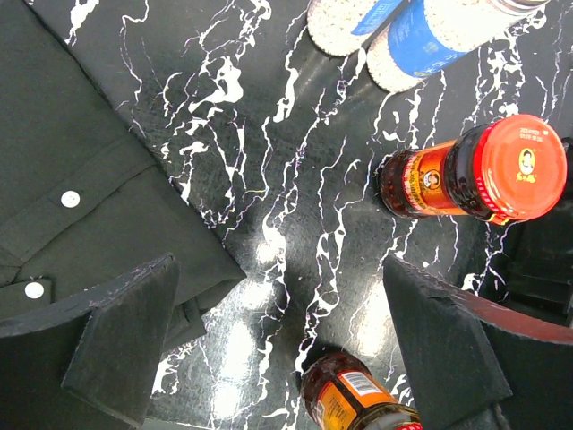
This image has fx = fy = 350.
Input: Measure how far the spot at (x=491, y=18) and the shirt @ (x=72, y=179) are from each other. Use cm. Answer in JSON.
Output: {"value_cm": 29.8}
Input: The spot at (x=151, y=308) is less than 20 centimetres from camera, true? Answer in JSON.
Output: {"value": true}
Input: From this vantage point, how far off is the spot at (x=40, y=252) in cm? Answer in JSON.
Output: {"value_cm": 24.4}
Input: I want to know how far the shirt @ (x=72, y=179) is from the camera. Use cm. Answer in JSON.
Output: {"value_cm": 24.4}
Input: Estimate how far from the lens the spot at (x=481, y=41) is. Use cm. Answer in JSON.
Output: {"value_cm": 24.3}
Input: How far back from the lens is the spot at (x=491, y=18) in cm? Answer in JSON.
Output: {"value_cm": 21.7}
Input: Is the camera closer to the spot at (x=28, y=36) than to the spot at (x=365, y=257)? Answer in JSON.
Output: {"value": true}
